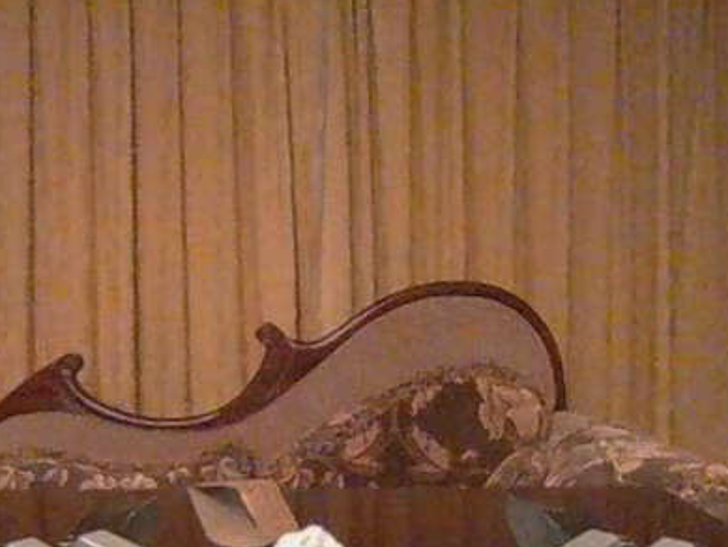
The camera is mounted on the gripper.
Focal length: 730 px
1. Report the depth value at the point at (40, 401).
Roughly 1.94 m
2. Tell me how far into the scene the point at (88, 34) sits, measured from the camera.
Roughly 2.53 m
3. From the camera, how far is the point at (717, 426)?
Roughly 2.67 m
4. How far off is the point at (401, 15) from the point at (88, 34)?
Roughly 1.08 m
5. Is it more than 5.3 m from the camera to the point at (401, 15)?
Nope
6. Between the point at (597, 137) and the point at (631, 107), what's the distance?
Roughly 0.16 m
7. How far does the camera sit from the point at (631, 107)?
Roughly 2.69 m
